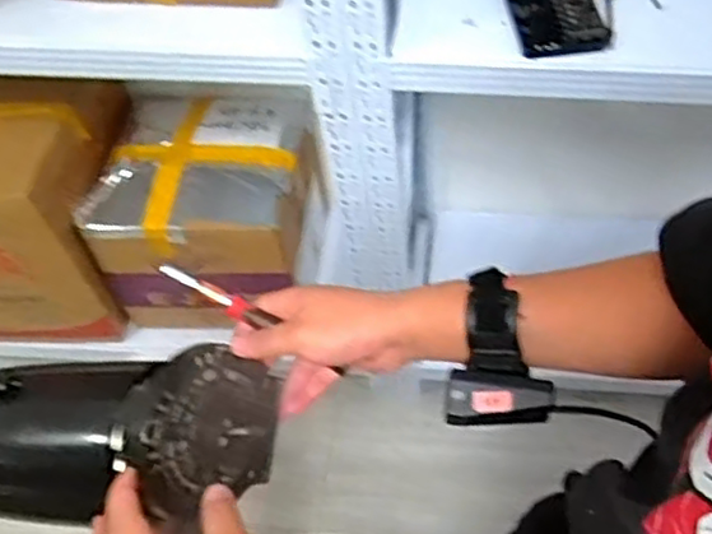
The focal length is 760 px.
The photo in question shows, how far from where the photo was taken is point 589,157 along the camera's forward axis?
1555 mm

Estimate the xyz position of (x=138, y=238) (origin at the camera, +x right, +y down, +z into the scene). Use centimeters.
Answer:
(-36.8, -5.5, 138.3)

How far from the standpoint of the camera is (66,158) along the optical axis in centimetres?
132.5

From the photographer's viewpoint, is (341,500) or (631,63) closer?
(631,63)

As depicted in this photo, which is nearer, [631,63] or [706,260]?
[706,260]

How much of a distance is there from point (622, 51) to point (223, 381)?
2.019 ft

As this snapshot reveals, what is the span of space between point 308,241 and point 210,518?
122.9 centimetres

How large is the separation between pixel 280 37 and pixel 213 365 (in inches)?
22.89

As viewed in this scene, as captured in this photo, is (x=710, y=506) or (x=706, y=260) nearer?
(x=710, y=506)

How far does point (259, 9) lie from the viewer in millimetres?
986

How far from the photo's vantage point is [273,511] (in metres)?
1.519

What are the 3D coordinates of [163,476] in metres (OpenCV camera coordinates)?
(-0.119, 0.130, 0.531)

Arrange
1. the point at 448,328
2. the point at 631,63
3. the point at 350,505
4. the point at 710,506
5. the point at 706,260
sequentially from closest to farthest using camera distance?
the point at 710,506 < the point at 706,260 < the point at 448,328 < the point at 631,63 < the point at 350,505

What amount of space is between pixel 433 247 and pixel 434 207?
0.354 ft

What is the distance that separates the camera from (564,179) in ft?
5.284

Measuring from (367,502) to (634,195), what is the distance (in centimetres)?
84.8

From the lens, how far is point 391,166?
1.057 meters

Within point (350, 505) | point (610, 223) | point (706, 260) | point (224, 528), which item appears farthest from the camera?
point (610, 223)

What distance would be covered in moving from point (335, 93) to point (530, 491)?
928mm

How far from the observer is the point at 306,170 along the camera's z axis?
147.3cm

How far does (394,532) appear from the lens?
150.4cm

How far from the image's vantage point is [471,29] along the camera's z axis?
0.917 m

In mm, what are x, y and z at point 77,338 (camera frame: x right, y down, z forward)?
(-535, 129, 1611)
